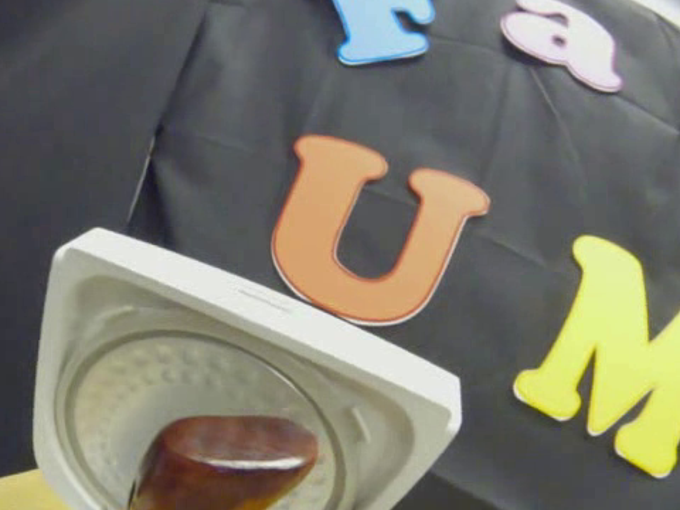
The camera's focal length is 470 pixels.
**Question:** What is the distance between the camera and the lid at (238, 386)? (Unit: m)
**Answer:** I'd estimate 0.192 m.

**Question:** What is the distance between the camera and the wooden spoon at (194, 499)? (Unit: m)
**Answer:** I'd estimate 0.066 m.

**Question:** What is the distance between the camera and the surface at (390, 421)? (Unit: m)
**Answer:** I'd estimate 0.188 m.

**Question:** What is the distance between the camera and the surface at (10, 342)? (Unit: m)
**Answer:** I'd estimate 0.662 m.

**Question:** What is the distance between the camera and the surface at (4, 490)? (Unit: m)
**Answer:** I'd estimate 0.352 m.

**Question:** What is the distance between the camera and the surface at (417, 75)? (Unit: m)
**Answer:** I'd estimate 0.765 m.

